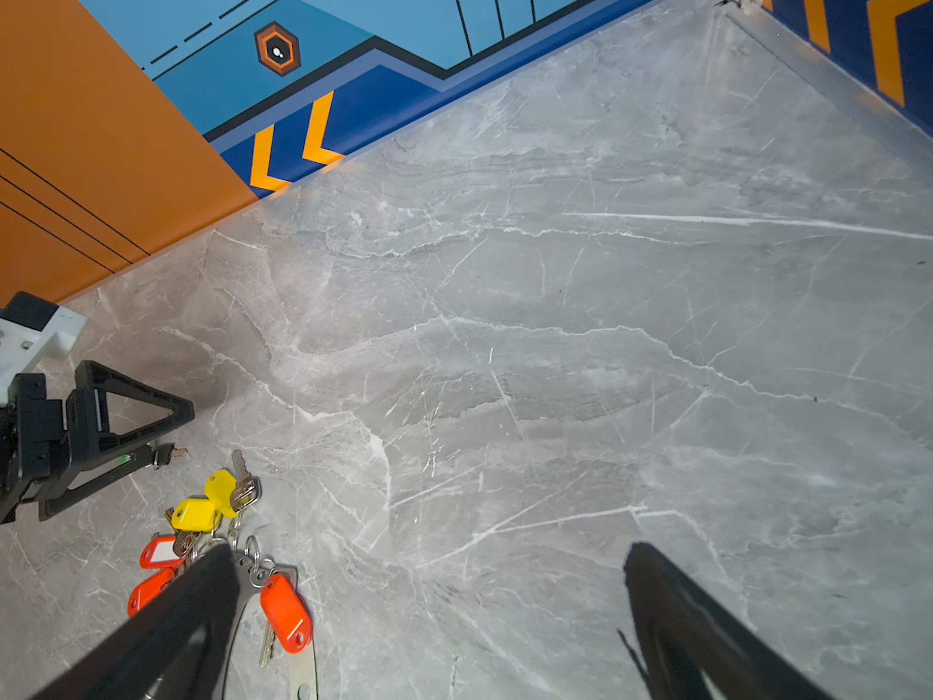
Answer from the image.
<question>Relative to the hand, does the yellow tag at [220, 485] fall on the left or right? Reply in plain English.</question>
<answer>Horizontally, the yellow tag at [220, 485] is offset from the gripper to the left.</answer>
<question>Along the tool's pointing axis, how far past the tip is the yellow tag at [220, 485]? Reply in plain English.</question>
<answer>The forward distance from the fingertips along the tool axis to the yellow tag at [220, 485] is 17.9 cm.</answer>
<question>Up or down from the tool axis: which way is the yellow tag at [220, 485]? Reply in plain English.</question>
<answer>In gripper coordinates, pointing straight at the yellow tag at [220, 485] requires the gripper to move down.</answer>
